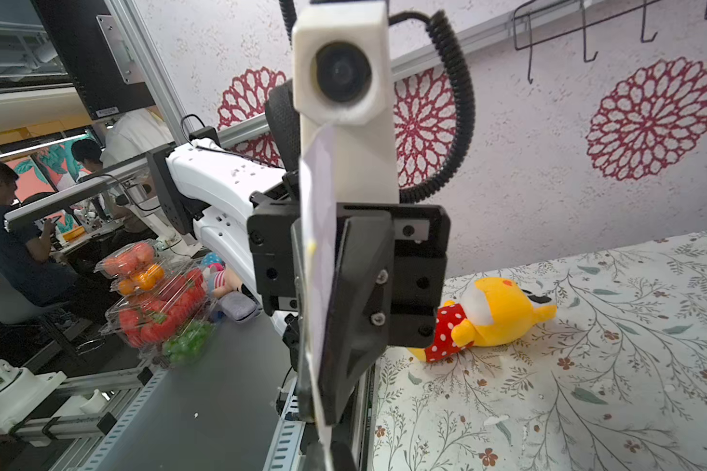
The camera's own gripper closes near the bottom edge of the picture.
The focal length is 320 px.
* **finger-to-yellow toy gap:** 40 cm.
